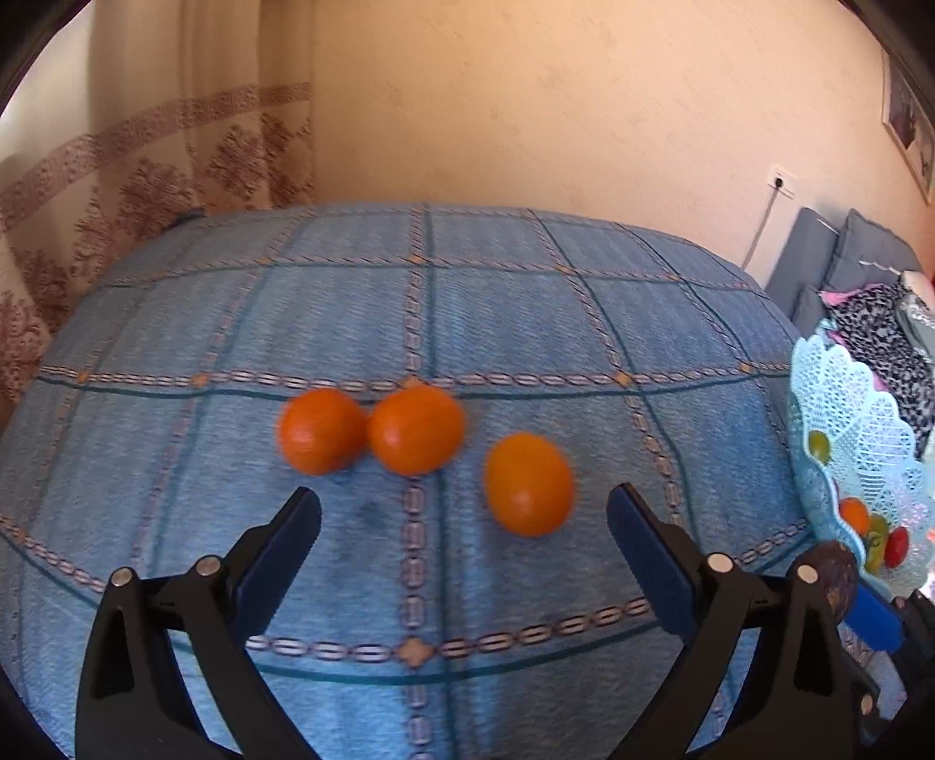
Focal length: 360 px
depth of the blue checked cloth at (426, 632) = 11 cm.
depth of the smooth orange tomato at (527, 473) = 13 cm.
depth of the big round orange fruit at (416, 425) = 14 cm.
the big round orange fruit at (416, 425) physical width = 4 cm.
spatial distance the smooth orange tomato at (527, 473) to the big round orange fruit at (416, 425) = 5 cm.
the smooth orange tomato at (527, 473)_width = 4 cm.
